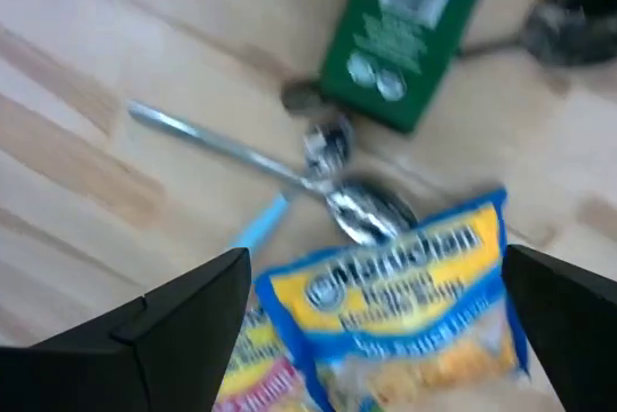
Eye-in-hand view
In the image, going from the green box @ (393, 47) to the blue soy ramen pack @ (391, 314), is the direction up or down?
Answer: down
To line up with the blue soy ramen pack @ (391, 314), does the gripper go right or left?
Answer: right
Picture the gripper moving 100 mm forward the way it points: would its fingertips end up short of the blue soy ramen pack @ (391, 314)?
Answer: no
